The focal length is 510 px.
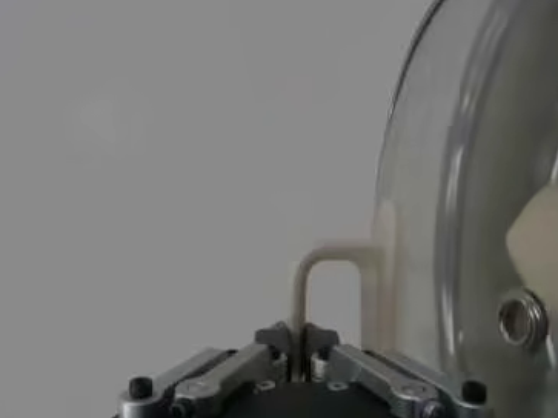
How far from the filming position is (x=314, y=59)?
0.561 m

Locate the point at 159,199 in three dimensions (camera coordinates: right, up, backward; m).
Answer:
(-0.130, 0.011, -0.544)

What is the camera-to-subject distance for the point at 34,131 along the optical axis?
0.543 metres

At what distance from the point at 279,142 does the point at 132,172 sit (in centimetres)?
16.2

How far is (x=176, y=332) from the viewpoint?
54.0cm

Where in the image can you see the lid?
(463, 162)

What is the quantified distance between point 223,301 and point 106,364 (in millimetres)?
145

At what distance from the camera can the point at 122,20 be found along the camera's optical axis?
548 mm

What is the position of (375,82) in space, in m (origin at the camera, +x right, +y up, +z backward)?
(0.107, 0.141, -0.566)

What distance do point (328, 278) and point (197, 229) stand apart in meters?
0.152

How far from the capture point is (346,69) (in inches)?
22.20

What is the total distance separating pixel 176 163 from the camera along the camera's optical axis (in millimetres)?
546

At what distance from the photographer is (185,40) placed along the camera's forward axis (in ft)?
1.809

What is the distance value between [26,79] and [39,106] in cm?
3.3

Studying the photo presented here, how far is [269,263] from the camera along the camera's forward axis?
1.800 feet
